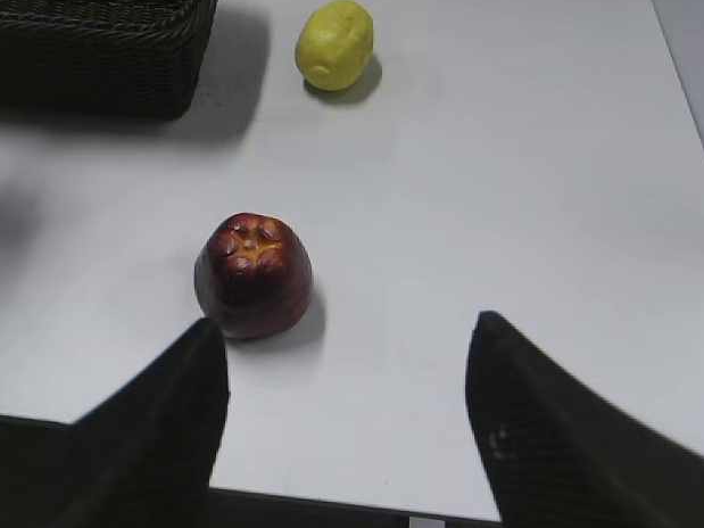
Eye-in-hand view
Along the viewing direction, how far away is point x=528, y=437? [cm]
Roughly 9.3 centimeters
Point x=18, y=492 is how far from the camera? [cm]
Roughly 6.2 centimeters
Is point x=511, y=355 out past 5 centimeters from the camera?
Yep
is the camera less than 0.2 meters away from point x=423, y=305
Nope
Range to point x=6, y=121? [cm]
Roughly 49.5 centimeters
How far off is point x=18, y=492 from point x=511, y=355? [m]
Roughly 0.076 meters
